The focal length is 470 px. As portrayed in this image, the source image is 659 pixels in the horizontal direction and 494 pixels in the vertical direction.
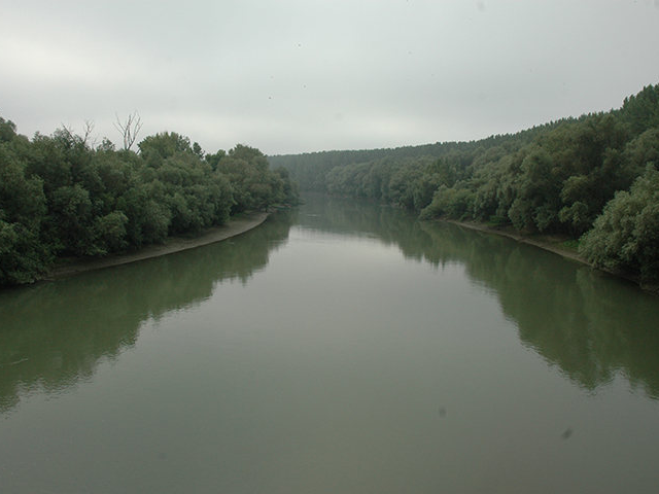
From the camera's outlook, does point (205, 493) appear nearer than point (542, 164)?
Yes

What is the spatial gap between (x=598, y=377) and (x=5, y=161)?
1042 inches

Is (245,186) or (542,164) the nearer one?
(542,164)

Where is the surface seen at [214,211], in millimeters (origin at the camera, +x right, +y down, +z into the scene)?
(-11840, -3668, 48169)

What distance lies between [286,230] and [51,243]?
3141cm

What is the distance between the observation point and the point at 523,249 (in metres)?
39.6

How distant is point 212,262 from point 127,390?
20.5 meters

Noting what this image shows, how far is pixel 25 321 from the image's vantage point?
1845 centimetres

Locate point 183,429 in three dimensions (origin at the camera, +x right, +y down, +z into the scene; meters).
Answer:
(-3.29, 4.13, 10.56)

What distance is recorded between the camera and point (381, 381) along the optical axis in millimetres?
13230

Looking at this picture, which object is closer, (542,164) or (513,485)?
(513,485)

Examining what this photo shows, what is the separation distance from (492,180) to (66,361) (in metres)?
44.7

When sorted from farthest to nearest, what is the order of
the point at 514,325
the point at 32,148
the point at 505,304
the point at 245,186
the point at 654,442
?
the point at 245,186 → the point at 32,148 → the point at 505,304 → the point at 514,325 → the point at 654,442

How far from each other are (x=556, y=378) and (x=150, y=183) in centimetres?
3155

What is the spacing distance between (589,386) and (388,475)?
7.57 m

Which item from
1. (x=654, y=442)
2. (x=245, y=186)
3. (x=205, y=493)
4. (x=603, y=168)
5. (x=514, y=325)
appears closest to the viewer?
(x=205, y=493)

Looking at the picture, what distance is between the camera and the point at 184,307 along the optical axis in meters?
21.1

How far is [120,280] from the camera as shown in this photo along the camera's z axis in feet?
85.8

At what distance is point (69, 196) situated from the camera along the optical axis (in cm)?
2596

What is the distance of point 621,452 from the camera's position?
9.98 m

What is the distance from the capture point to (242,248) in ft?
132

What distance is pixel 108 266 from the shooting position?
96.7 ft

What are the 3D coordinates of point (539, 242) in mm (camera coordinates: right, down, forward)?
(18736, -417, 41491)
